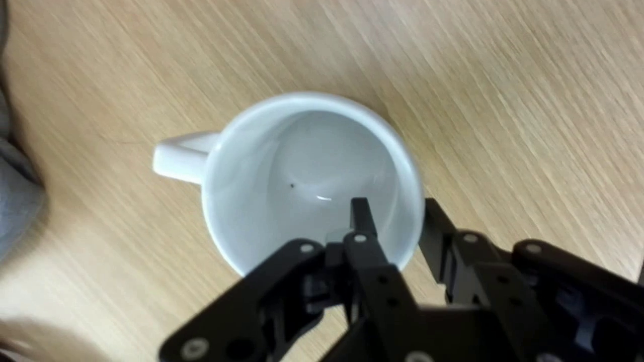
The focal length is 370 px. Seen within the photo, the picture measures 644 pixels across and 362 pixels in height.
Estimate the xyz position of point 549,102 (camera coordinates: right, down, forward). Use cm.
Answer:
(12.8, -4.6, 21.1)

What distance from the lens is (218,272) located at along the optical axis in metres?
0.28

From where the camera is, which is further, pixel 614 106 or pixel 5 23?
pixel 5 23

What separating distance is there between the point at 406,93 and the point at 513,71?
0.06 metres

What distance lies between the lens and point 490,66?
21.0cm

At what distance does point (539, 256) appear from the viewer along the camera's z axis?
11.5 cm

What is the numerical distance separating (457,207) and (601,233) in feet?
0.29

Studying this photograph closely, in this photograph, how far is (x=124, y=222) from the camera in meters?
0.28

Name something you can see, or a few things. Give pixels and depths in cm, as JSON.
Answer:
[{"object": "mug", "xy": [322, 146], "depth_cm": 23.2}]

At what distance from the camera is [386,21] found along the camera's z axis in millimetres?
212

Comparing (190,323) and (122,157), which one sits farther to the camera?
(122,157)

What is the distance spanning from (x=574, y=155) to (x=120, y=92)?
0.29 metres

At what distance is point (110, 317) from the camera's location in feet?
1.02

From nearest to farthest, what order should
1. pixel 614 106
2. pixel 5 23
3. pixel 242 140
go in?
pixel 242 140 < pixel 614 106 < pixel 5 23

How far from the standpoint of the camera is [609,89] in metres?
0.20

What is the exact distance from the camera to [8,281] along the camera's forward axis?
1.037ft

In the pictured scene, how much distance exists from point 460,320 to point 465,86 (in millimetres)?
161

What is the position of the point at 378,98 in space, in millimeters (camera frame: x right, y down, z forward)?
(33, -51, 225)
